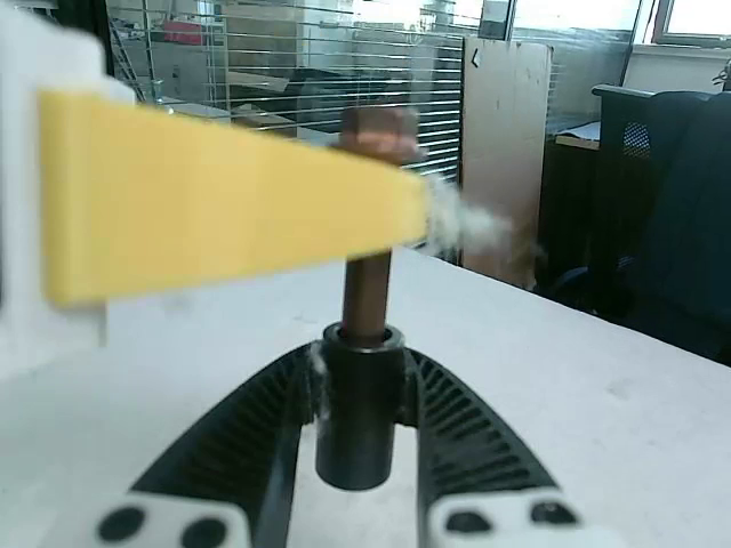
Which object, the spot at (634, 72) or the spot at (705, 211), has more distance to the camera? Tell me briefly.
The spot at (634, 72) sits farther back.
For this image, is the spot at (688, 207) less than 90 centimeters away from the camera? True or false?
true
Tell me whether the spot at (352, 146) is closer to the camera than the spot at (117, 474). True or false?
true
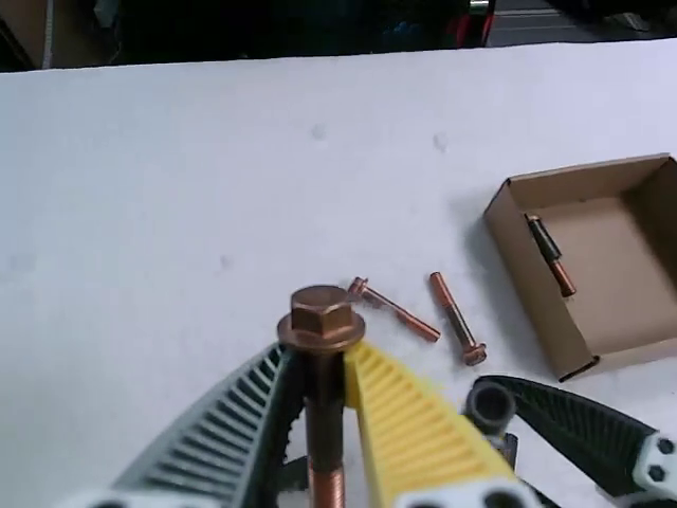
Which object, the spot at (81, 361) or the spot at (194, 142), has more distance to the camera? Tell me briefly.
The spot at (194, 142) sits farther back.
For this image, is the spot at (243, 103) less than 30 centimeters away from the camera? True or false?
false
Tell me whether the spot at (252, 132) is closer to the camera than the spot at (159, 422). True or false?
false
